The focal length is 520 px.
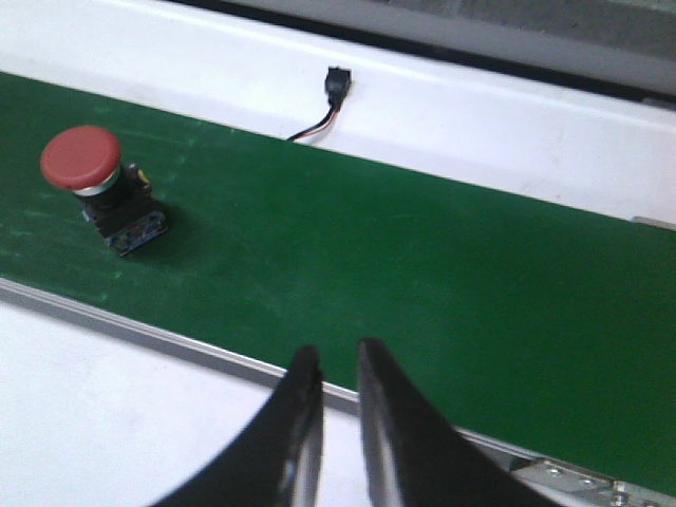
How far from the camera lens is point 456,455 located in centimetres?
7.0

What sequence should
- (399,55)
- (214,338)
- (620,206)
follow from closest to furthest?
(214,338) → (620,206) → (399,55)

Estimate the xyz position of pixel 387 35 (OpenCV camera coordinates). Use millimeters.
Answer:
(41, -187, 469)

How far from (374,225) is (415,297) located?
5.1 cm

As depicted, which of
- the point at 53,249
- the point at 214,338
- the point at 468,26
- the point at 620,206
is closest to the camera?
the point at 214,338

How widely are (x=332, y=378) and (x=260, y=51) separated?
1.061 ft

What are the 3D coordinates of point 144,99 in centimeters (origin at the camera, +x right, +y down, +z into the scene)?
(-16.9, -12.2, 44.6)

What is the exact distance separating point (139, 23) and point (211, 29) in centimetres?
7.0

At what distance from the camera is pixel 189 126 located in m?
0.34

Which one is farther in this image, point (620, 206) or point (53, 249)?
point (620, 206)

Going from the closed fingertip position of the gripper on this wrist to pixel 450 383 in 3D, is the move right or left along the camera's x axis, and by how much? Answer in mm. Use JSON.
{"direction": "right", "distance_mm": 54}

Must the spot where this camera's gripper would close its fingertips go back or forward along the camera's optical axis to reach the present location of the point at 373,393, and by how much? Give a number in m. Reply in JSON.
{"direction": "back", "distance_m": 0.025}

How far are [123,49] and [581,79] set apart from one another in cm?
40.5

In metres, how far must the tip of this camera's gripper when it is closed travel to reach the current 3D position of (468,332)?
0.17

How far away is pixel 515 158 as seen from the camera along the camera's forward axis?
0.41 meters

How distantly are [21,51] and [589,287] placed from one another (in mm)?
508

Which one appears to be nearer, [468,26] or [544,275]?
[544,275]

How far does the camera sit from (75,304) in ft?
0.96

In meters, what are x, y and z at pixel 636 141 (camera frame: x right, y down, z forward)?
(0.232, -0.080, 0.412)

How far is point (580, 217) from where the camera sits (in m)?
0.30

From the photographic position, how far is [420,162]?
16.09 inches

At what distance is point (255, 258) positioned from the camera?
0.30 metres

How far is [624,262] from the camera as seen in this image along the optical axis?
28.9cm

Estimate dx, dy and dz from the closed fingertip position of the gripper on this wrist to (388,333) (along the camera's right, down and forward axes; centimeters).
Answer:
(2.4, 1.7, 16.0)

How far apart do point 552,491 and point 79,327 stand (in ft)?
1.03

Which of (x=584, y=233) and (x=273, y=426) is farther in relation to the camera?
(x=584, y=233)

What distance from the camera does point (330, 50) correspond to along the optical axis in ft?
1.53
